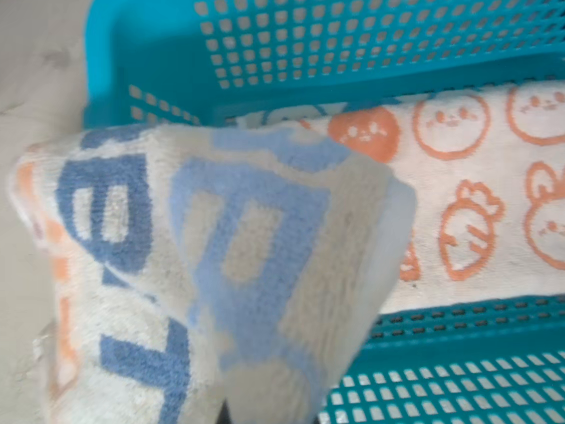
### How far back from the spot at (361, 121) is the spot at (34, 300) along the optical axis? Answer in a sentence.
The spot at (34, 300) is 3.8 cm farther back.

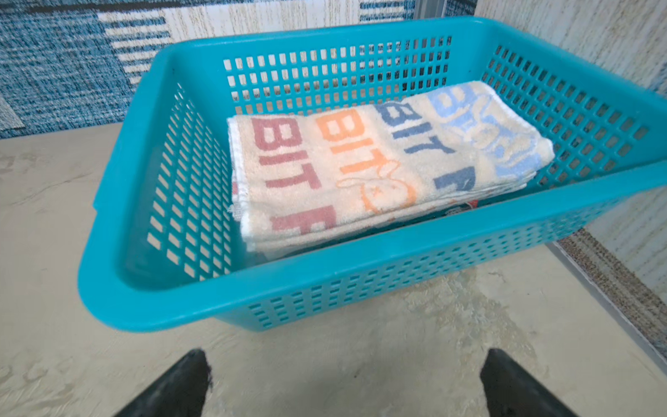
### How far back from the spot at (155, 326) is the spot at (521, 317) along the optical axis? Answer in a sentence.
The spot at (521, 317) is 10.3 cm farther back.

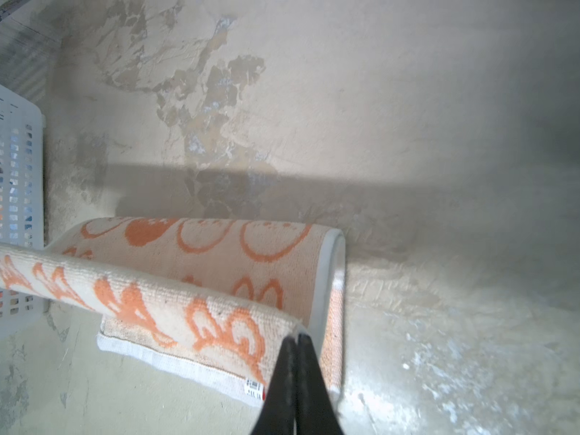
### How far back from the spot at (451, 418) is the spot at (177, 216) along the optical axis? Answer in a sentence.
The spot at (177, 216) is 10.2 cm farther back.

